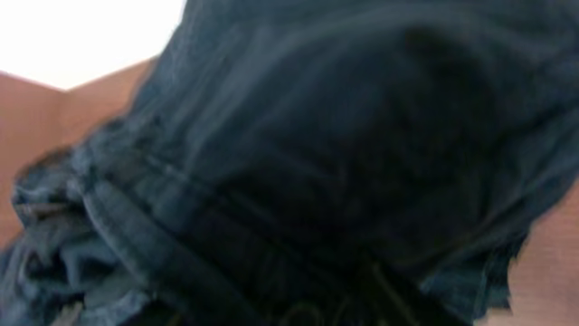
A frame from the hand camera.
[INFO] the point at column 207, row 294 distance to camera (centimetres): 8.0
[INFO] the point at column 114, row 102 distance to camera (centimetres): 42.3
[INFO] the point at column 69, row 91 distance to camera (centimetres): 47.9
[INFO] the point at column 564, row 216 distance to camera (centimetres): 19.6
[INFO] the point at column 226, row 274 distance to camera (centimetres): 8.6
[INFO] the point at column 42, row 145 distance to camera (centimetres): 45.6
